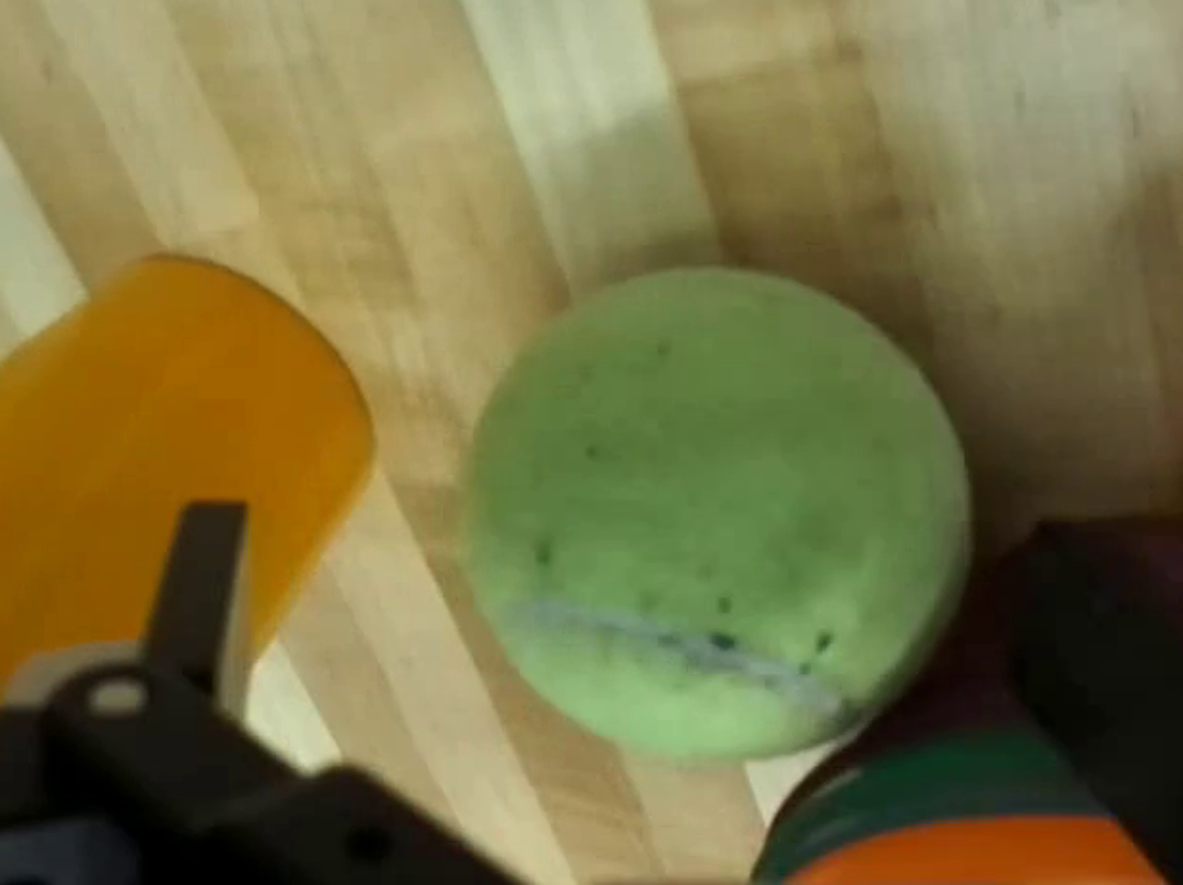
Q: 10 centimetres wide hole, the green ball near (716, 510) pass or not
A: yes
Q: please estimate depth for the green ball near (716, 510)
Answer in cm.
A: I'd estimate 15.5 centimetres.
